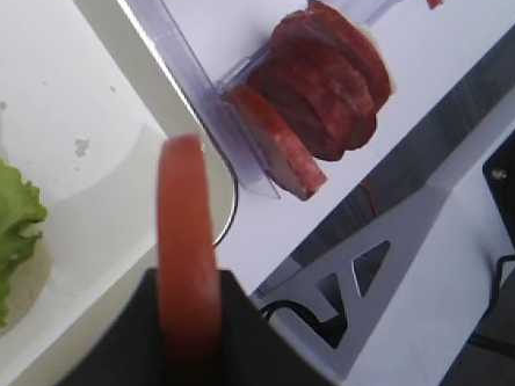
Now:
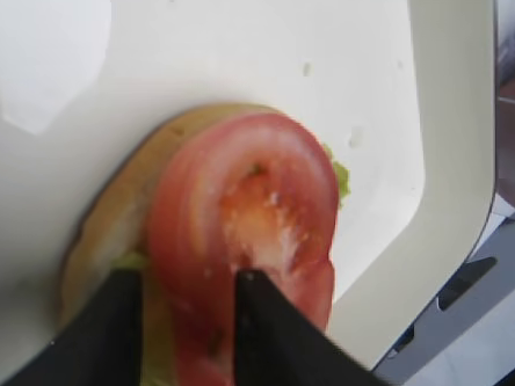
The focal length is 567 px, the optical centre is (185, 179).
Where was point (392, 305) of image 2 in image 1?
hidden
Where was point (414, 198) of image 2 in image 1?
hidden
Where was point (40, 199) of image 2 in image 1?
out of view
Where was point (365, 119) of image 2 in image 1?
[87, 134]
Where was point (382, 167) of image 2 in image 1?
[127, 168]
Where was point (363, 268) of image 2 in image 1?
[143, 251]
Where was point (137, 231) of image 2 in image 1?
out of view
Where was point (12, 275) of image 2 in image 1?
out of view
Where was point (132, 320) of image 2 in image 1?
on the gripper
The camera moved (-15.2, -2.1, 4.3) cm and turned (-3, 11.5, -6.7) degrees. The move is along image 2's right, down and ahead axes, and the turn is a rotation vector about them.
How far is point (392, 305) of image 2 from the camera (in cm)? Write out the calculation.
In image 1: hidden, so can't triangulate
Depth ≈ 22.1 cm
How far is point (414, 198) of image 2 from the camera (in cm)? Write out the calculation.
In image 1: hidden, so can't triangulate
Depth ≈ 23.6 cm
